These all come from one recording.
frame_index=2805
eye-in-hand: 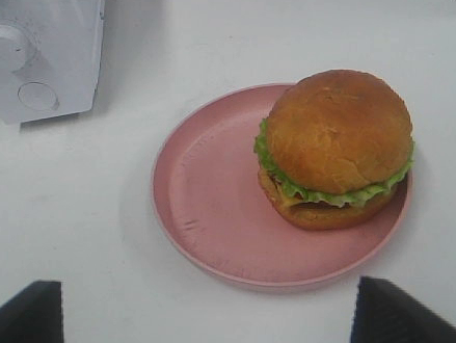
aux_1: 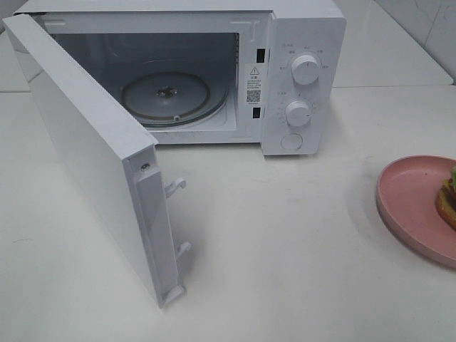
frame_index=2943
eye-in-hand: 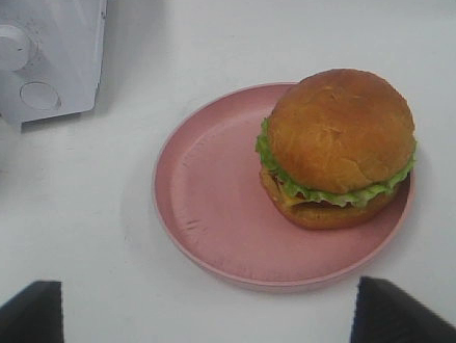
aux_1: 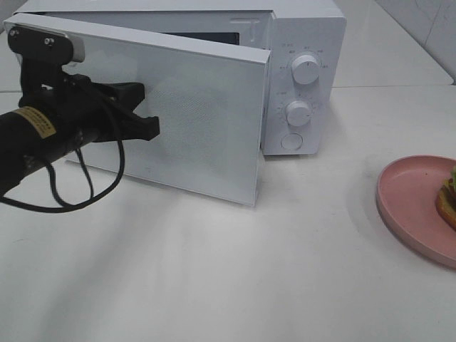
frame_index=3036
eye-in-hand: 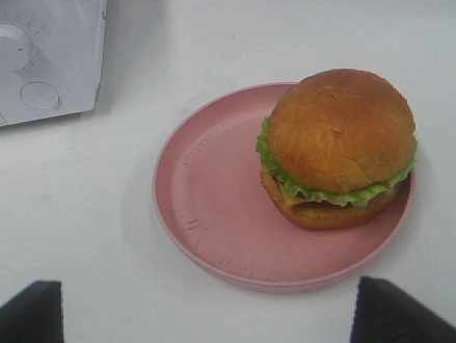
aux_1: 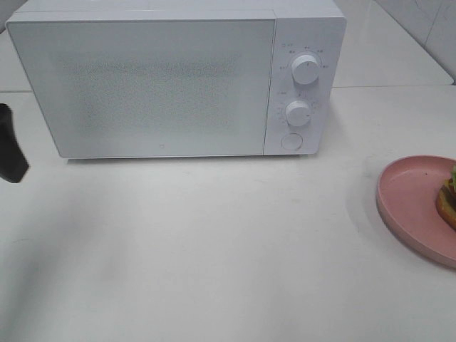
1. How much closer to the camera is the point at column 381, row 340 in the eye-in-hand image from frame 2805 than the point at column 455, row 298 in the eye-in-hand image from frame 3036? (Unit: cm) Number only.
25.6
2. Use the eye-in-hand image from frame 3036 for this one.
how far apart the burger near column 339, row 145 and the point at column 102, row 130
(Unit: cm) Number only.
26.3
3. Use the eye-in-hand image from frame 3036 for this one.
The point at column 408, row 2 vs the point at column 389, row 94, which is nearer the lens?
point at column 389, row 94
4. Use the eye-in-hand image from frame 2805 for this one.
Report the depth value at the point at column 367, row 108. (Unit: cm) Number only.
35.9
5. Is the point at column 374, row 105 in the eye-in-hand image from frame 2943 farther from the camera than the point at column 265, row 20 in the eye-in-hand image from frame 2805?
No.
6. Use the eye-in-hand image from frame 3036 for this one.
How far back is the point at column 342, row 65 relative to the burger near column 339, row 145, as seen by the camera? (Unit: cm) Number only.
18.1
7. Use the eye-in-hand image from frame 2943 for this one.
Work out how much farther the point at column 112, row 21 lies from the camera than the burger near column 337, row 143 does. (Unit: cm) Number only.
29.0
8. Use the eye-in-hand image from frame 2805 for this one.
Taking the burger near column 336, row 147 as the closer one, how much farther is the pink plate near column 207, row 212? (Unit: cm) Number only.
7.7
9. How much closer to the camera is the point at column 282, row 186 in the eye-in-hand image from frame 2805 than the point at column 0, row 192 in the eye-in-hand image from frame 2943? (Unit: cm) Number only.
9.6
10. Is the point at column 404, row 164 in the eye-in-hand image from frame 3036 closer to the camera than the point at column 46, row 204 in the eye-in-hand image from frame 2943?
Yes.
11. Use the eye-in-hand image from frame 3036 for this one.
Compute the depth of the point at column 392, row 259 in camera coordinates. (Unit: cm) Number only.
38.6
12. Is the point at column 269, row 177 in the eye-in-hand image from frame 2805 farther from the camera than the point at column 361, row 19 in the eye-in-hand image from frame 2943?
No.
